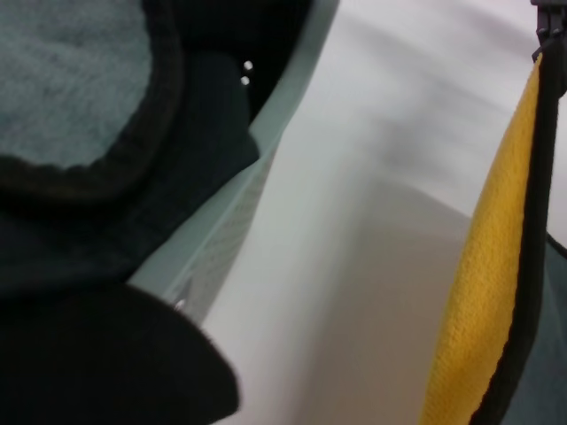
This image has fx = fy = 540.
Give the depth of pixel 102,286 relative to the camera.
11.2 centimeters
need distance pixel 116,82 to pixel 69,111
2.0 centimeters
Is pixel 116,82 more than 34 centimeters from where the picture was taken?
no
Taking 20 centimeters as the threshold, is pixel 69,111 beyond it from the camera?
no
